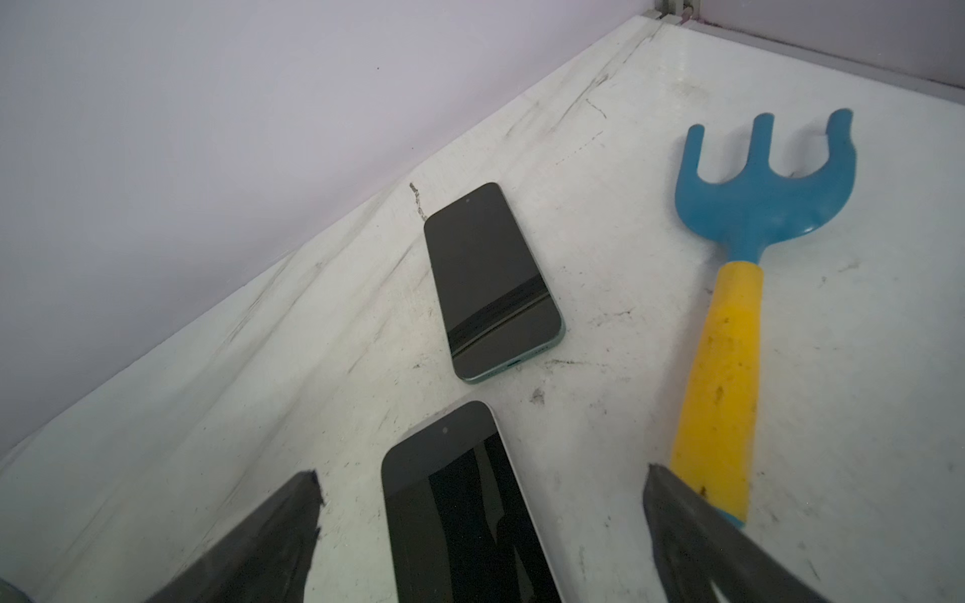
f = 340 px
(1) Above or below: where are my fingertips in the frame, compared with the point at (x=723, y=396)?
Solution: below
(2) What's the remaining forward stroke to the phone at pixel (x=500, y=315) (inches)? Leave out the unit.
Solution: 5
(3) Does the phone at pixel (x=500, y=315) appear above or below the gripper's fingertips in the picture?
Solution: above
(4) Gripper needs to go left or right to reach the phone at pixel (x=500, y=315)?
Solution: right
